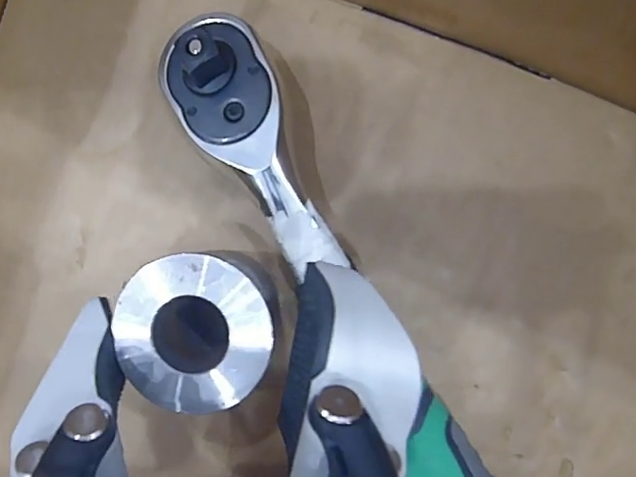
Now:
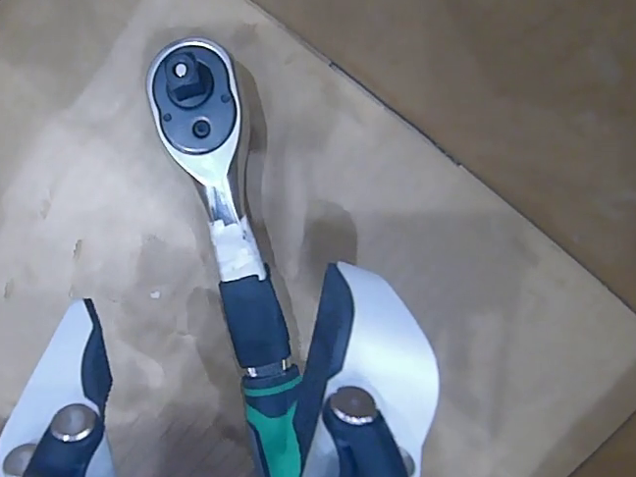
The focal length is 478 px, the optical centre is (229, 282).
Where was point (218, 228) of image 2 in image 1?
[280, 221]
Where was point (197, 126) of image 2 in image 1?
[228, 110]
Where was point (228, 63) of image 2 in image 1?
[247, 32]
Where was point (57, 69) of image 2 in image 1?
[63, 102]
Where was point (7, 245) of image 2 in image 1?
[50, 307]
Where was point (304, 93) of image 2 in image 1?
[339, 49]
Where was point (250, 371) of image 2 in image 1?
hidden
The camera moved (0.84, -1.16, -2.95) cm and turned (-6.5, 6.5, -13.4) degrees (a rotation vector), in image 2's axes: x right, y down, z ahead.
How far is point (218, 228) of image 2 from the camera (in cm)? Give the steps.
Match in image 1: (280, 221)
Lens distortion: small
Corrected for the turn = (280, 221) rotated by (6.5, -6.5, 13.4) degrees = (246, 173)
Parallax in y = 173 - 228 = -55 px
Pixels from centre = 173 - 282 = -109 px
Depth = (focal length * move down - pixels from centre * move ahead) / parallax = (478 * (-1.16) - (-109) * (-2.95)) / (-55) = (-554.48 - 321.55) / (-55) = -876.03 / (-55) = 15.9 cm
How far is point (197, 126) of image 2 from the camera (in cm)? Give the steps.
Match in image 1: (228, 110)
Lens distortion: small
Corrected for the turn = (228, 110) rotated by (6.5, -6.5, 13.4) degrees = (221, 44)
Parallax in y = 44 - 126 = -82 px
Pixels from centre = 44 - 282 = -238 px
Depth = (focal length * move down - pixels from centre * move ahead) / parallax = (478 * (-1.16) - (-238) * (-2.95)) / (-82) = (-554.48 - 702.1) / (-82) = -1256.58 / (-82) = 15.3 cm
